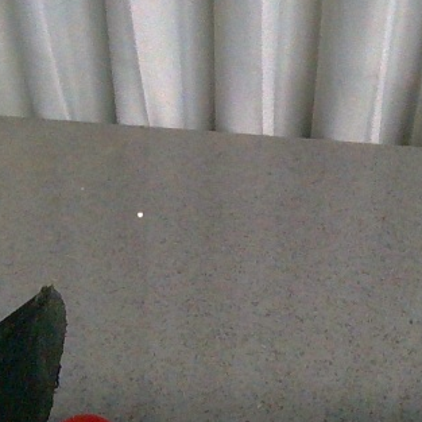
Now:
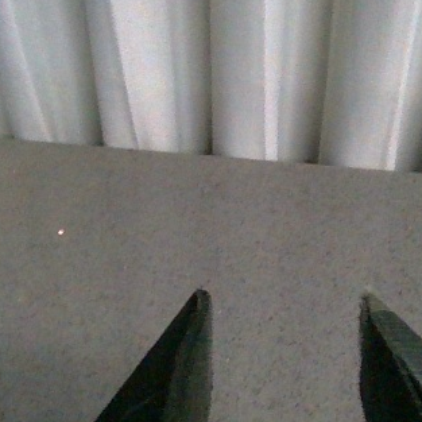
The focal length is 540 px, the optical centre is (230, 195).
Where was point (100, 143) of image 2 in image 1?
[114, 121]
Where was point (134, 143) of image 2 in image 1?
[145, 121]
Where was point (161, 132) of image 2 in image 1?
[169, 111]
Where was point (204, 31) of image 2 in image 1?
[208, 18]
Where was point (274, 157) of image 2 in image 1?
[271, 132]
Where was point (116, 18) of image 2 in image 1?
[132, 4]
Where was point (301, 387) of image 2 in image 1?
[292, 303]
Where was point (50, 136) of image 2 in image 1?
[69, 115]
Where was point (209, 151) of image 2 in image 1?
[213, 127]
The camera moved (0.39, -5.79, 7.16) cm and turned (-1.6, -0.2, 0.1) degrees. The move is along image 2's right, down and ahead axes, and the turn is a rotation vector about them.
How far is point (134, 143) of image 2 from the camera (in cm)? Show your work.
Match in image 1: (145, 121)
Lens distortion: small
Corrected for the turn = (145, 121) rotated by (1.6, 0.2, -0.1) degrees = (146, 106)
Shift in y = 106 - 143 = -37 px
Pixels from centre = 106 - 195 = -89 px
Depth = (focal length · move down - pixels from centre · move ahead) / shift = (540 · (-5.79) - (-89) · 7.16) / (-37) = (-3126.6 - (-637.24)) / (-37) = -2489.36 / (-37) = 67.3 cm
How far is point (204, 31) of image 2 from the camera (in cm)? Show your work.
Match in image 1: (208, 18)
Lens distortion: small
Corrected for the turn = (208, 18) rotated by (1.6, 0.2, -0.1) degrees = (209, 1)
Shift in y = 1 - 31 = -30 px
Pixels from centre = 1 - 195 = -194 px
Depth = (focal length · move down - pixels from centre · move ahead) / shift = (540 · (-5.79) - (-194) · 7.16) / (-30) = (-3126.6 - (-1389.04)) / (-30) = -1737.56 / (-30) = 57.9 cm
